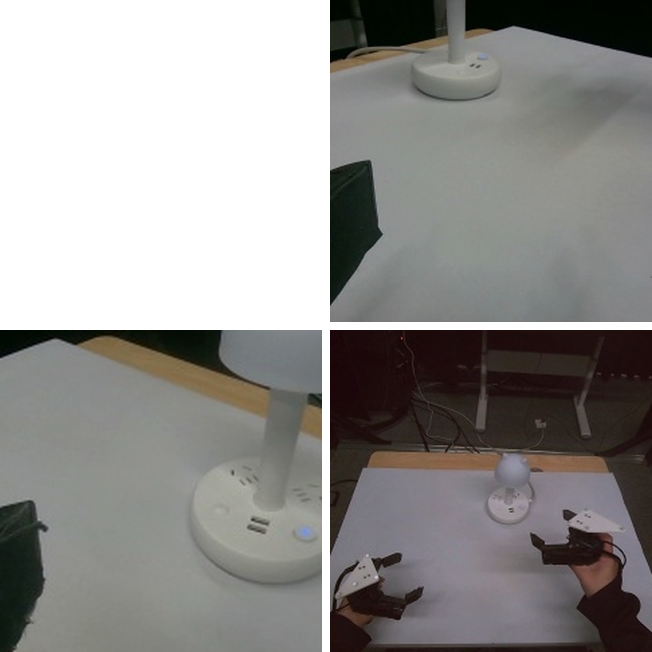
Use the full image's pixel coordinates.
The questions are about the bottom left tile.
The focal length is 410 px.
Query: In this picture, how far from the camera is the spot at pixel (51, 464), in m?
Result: 0.394m
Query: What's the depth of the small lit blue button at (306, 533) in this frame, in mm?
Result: 273mm
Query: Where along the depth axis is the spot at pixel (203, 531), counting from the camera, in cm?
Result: 28.6cm
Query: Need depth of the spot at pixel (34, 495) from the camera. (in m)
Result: 0.361m
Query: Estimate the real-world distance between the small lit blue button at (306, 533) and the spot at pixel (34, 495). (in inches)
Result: 8.9in
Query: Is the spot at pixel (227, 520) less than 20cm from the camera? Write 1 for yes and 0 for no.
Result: 0
